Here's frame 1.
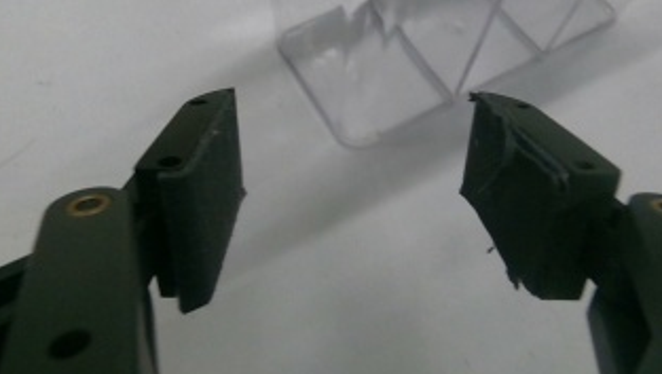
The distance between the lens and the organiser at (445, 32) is 17.6 centimeters.
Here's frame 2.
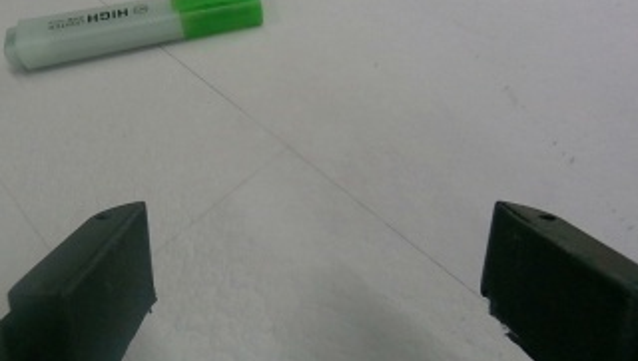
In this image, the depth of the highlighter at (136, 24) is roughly 19.8 centimeters.
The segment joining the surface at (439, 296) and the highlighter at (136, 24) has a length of 17.5 centimeters.
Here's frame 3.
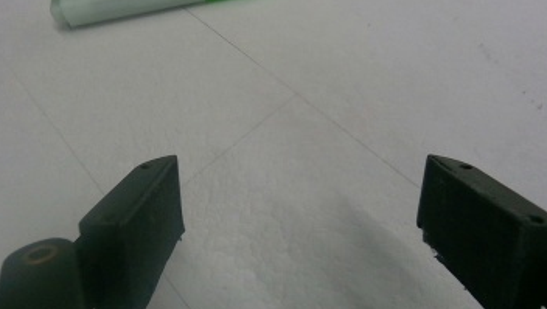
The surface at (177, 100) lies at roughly 16.1 centimeters from the camera.
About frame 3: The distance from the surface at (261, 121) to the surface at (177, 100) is 4.2 centimeters.
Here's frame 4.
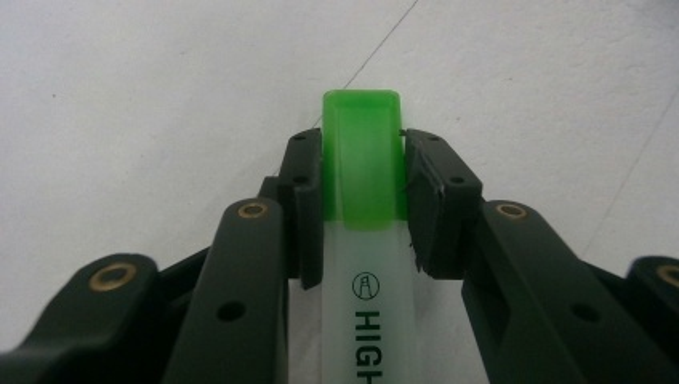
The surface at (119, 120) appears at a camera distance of 11.5 centimeters.
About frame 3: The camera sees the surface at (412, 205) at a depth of 13.3 centimeters.
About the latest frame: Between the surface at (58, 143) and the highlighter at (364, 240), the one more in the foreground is the highlighter at (364, 240).
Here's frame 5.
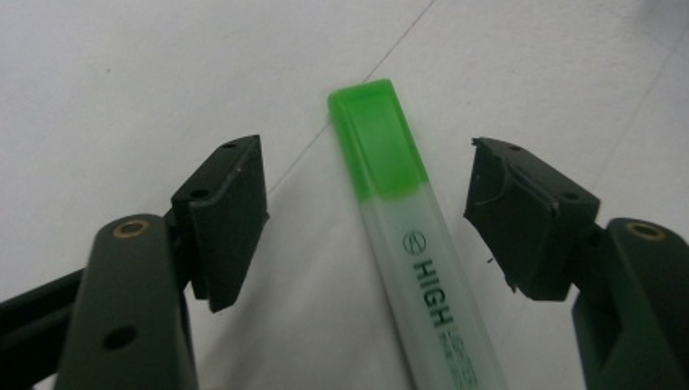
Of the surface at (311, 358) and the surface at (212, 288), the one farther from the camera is the surface at (311, 358).
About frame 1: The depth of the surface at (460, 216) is 14.5 centimeters.
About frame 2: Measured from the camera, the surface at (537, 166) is 17.4 centimeters away.
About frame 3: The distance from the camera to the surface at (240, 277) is 12.2 centimeters.
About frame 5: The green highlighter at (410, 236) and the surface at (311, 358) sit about 4.9 centimeters from each other.
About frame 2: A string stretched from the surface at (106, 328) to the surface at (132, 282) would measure 1.3 centimeters.
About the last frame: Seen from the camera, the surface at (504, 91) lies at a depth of 13.8 centimeters.
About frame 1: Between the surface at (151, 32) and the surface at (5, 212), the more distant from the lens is the surface at (151, 32).
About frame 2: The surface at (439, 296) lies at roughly 14.4 centimeters from the camera.
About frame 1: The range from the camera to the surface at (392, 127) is 15.8 centimeters.
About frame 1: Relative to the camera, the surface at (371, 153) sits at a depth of 15.5 centimeters.
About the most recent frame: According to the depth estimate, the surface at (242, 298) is 11.4 centimeters from the camera.
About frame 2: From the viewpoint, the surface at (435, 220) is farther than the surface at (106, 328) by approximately 8.9 centimeters.
